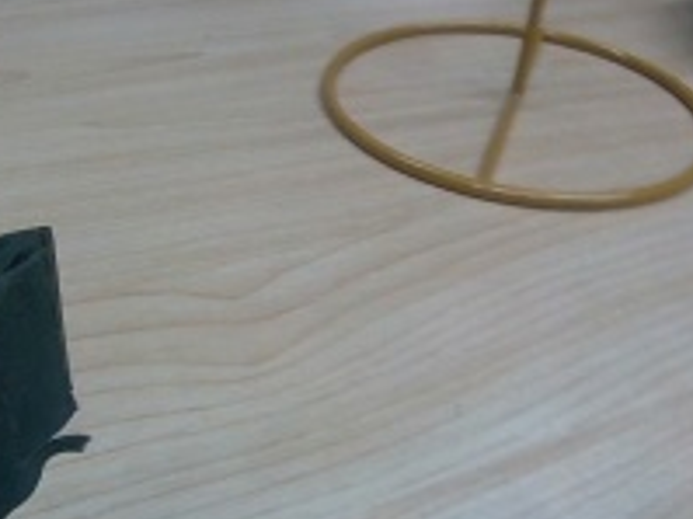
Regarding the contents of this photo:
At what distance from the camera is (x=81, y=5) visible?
0.372 metres

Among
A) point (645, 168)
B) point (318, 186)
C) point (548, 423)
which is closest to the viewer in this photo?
point (548, 423)

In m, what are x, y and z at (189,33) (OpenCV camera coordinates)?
(-0.073, -0.106, 0.351)

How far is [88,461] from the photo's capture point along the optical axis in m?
0.163

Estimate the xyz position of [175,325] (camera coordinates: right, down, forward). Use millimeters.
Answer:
(-44, 17, 197)

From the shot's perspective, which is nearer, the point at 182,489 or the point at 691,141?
the point at 182,489

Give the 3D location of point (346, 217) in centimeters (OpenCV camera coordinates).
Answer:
(0.0, -1.3, 24.0)

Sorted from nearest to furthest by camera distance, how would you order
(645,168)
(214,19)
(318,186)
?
1. (318,186)
2. (645,168)
3. (214,19)

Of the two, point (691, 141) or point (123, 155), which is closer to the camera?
point (123, 155)

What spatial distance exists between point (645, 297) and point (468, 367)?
0.208 ft

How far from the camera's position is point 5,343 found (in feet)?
0.253

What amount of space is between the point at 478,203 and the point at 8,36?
0.228 metres

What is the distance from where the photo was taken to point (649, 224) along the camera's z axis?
248 millimetres

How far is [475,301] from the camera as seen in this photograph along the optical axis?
0.212 m

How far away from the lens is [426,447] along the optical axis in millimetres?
171

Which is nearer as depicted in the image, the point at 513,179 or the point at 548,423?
the point at 548,423

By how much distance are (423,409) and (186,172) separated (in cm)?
12.3

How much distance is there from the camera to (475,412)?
0.180 meters

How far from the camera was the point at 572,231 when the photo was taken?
0.242 m

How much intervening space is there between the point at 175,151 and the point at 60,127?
4.6cm

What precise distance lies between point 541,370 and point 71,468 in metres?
0.113

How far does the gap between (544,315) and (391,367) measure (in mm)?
49

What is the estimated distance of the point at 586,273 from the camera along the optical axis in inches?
8.85
